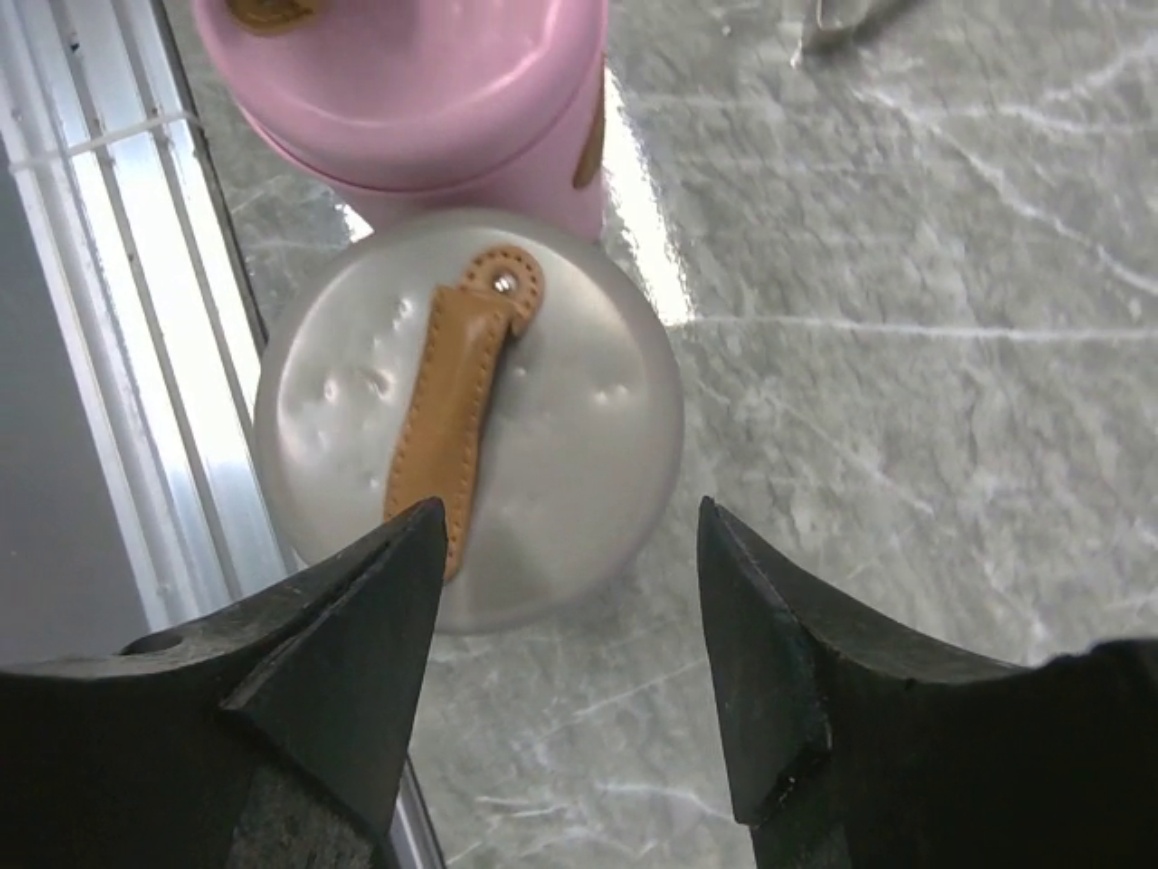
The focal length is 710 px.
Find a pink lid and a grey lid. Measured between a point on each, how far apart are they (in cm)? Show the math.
Pink lid: at (391, 95), depth ≈ 17.3 cm
Grey lid: at (585, 424), depth ≈ 16.8 cm
Offset in the image plane ≈ 9.4 cm
Depth offset = 17.3 − 16.8 = 0.5 cm
Straight-line distance = √(offset in the image plane² + depth offset²) = √(9.4² + 0.5²) = 9.4 cm
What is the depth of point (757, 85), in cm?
33.7
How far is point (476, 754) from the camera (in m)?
0.326
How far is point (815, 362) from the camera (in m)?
0.330
